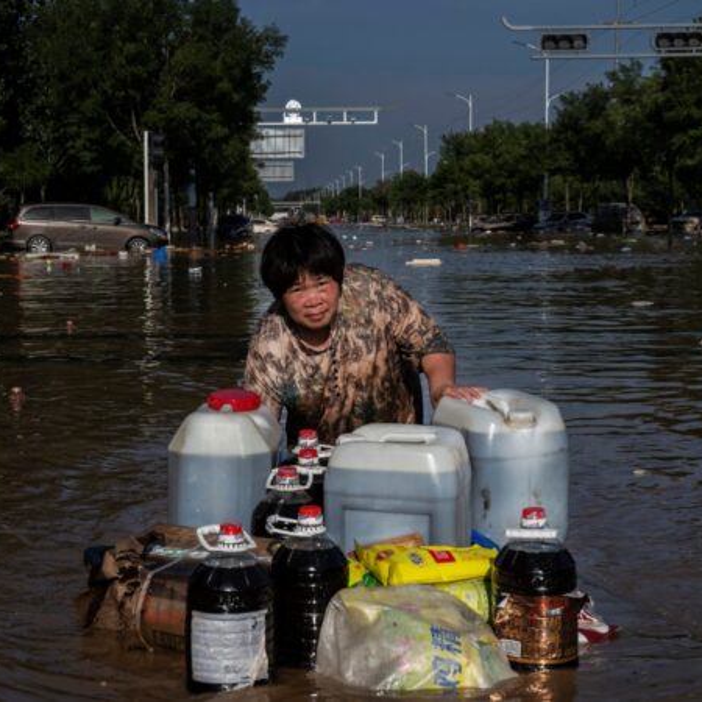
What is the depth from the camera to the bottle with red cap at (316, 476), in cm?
489.8
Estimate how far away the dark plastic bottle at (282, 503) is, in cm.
477.0
